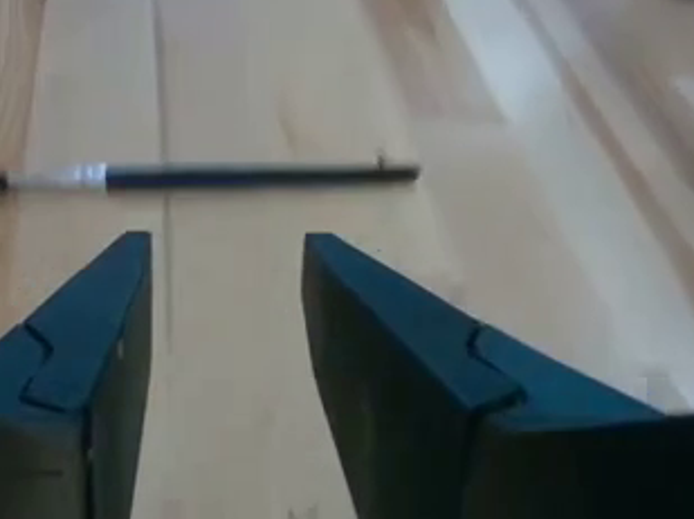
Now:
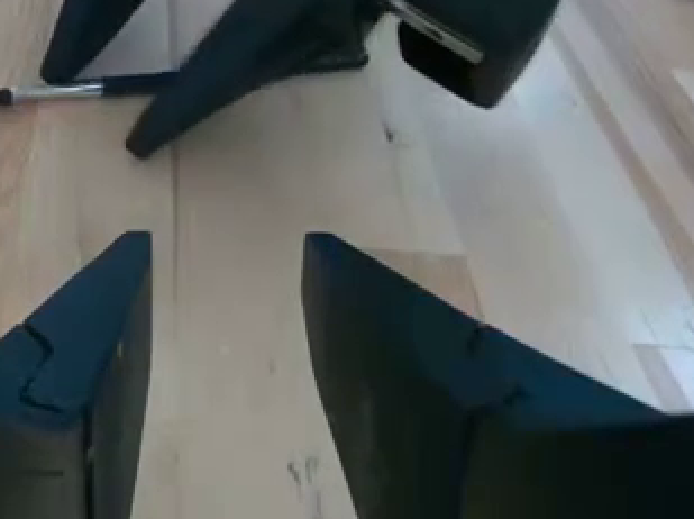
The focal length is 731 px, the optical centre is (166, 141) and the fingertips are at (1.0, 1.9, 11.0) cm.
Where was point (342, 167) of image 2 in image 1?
[335, 199]
